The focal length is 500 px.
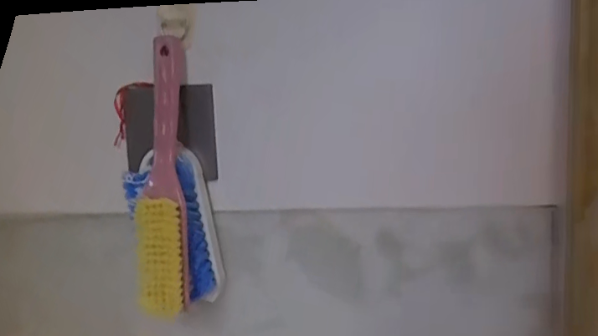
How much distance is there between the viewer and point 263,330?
1.620 ft

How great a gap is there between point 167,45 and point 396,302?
307mm

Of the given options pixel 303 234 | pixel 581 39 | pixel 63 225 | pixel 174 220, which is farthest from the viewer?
pixel 63 225

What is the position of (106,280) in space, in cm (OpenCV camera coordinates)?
(-19.6, 11.5, 51.5)

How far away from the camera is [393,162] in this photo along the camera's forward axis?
40.1 centimetres

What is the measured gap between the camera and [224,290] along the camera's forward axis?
0.493 m

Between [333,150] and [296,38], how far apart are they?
0.158 metres

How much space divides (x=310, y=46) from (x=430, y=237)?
24.5 centimetres

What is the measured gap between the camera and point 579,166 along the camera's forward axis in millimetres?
381

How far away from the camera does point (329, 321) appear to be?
0.473m

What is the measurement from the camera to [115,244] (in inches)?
20.05

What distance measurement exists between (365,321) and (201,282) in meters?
0.154

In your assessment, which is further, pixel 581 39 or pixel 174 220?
pixel 174 220

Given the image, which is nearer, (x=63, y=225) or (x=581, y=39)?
(x=581, y=39)

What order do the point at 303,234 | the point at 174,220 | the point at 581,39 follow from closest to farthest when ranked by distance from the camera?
1. the point at 581,39
2. the point at 174,220
3. the point at 303,234

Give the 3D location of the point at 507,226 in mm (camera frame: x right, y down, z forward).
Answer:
(175, 49, 425)

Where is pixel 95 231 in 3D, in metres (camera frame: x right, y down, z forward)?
(-0.208, 0.065, 0.515)

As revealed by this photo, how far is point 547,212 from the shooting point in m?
0.419

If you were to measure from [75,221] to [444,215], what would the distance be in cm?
36.6

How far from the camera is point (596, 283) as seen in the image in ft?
1.287

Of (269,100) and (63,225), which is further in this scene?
(63,225)

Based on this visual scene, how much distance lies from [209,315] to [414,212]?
0.748 feet

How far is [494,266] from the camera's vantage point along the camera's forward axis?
0.430 m
